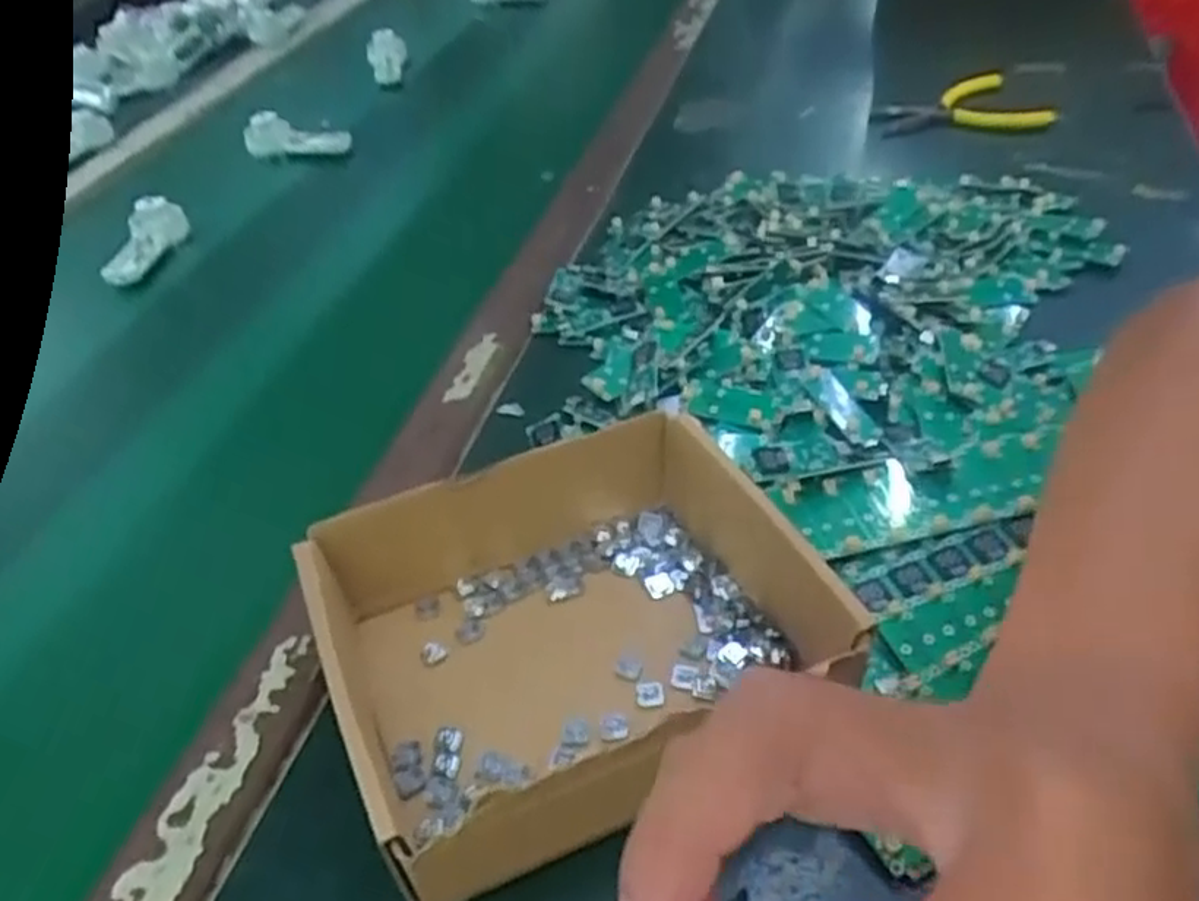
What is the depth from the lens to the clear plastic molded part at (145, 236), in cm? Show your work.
Opposite edges: (165, 197), (119, 288)
Real size across the line of sight ≈ 7.2 cm
Size in pixels = sqrt((165 - 119)^2 + (288 - 197)^2) = 102 px
Focal length ≈ 960 px
Distance = focal length * real size / size in pixels = 960 * 7.2 / 102 = 67.8 cm
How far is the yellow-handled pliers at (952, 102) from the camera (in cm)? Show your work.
Opposite edges: (869, 118), (1059, 113)
Real size across the line of sight ≈ 14.8 cm
Size in pixels = sqrt((1059 - 869)^2 + (118 - 113)^2) = 190 px
Distance = focal length * real size / size in pixels = 960 * 14.8 / 190 = 74.8 cm
